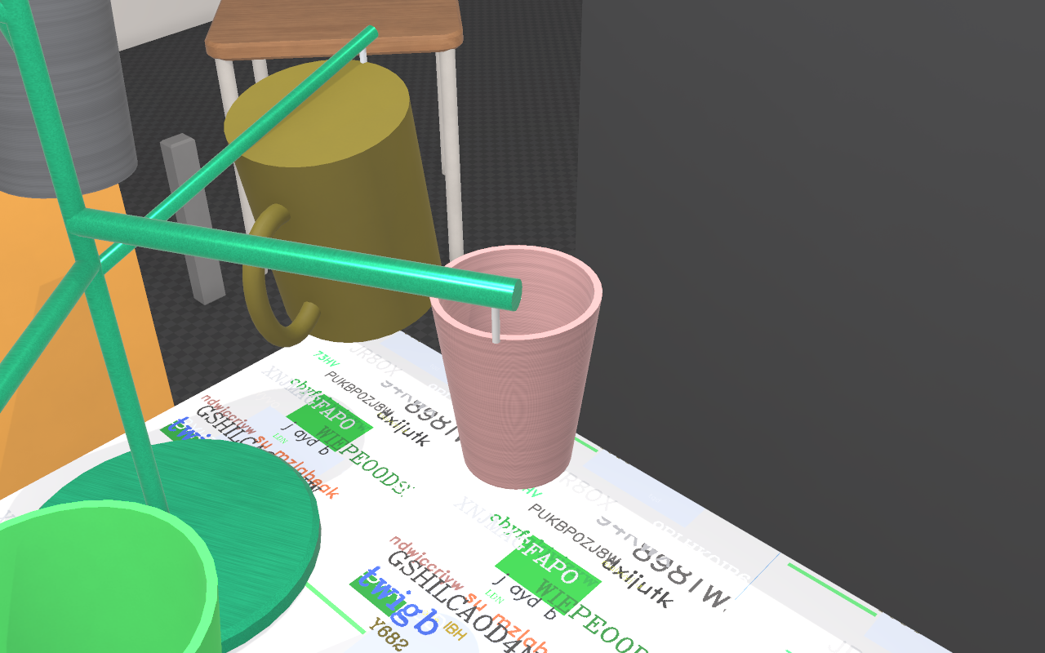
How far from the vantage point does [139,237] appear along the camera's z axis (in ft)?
1.31

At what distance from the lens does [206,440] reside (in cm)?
57.0

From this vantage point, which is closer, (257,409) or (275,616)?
(275,616)

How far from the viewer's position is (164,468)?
552 mm

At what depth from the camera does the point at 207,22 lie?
10.522ft

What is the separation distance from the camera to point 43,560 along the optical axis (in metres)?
0.33

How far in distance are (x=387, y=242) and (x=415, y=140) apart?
0.162ft

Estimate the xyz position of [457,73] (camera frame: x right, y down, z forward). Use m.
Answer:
(-0.176, -0.684, 2.864)

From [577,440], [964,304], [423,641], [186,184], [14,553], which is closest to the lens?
[14,553]

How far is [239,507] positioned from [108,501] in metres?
0.20

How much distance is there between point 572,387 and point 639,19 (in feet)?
1.35

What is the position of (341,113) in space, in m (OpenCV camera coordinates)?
(-0.082, -0.097, 0.481)

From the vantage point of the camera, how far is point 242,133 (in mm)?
468

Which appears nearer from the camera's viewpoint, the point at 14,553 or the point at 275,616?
the point at 14,553

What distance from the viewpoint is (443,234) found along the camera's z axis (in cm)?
216.2

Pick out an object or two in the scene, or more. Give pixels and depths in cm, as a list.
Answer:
- cup [520, 374]: 38.8 cm

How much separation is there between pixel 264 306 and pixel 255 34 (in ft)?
4.78

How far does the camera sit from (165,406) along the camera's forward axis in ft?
3.44
